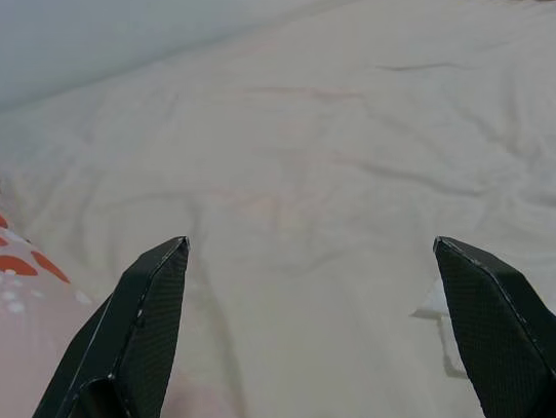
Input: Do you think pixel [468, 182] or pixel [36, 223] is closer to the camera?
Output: pixel [468, 182]
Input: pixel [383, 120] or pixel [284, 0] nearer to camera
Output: pixel [383, 120]
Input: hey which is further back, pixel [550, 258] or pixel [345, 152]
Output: pixel [345, 152]
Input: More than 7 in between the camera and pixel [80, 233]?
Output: yep
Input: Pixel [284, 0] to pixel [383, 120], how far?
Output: approximately 20.5 in
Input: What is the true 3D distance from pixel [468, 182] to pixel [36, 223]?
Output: approximately 17.9 in
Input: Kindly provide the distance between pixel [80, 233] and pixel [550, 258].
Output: approximately 16.5 in
